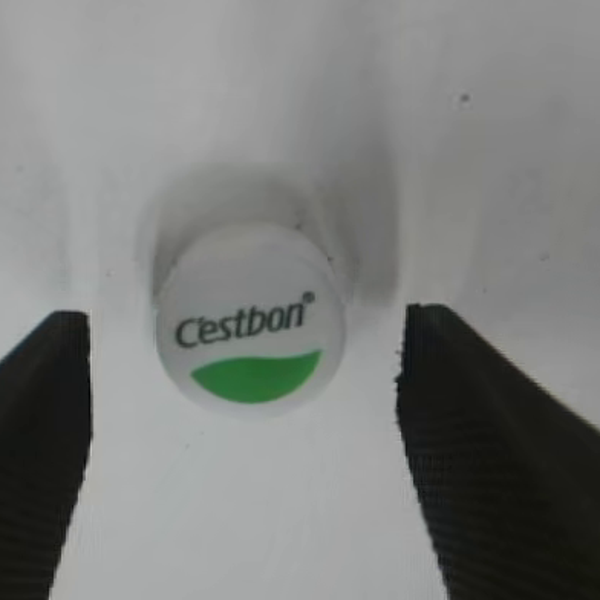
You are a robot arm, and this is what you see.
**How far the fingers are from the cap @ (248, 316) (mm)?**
10 mm

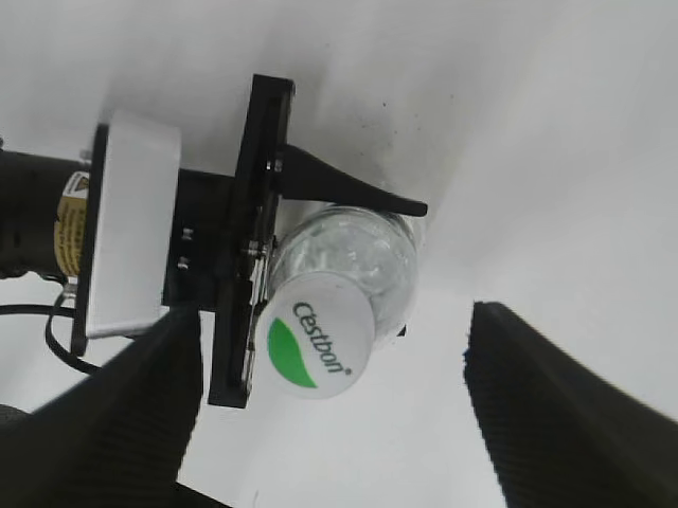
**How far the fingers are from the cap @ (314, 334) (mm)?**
16 mm

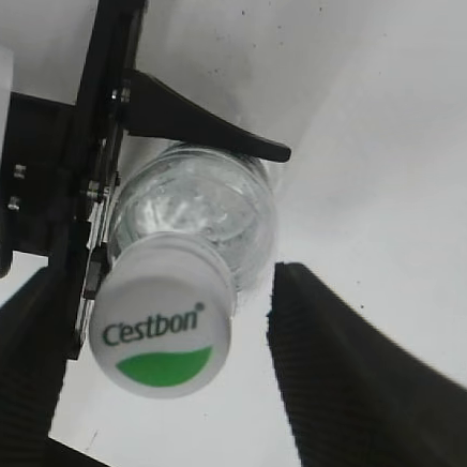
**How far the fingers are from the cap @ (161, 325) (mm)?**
7 mm

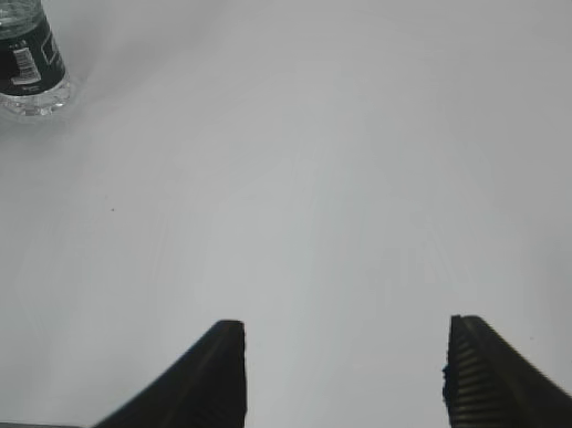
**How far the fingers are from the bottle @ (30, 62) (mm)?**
394 mm

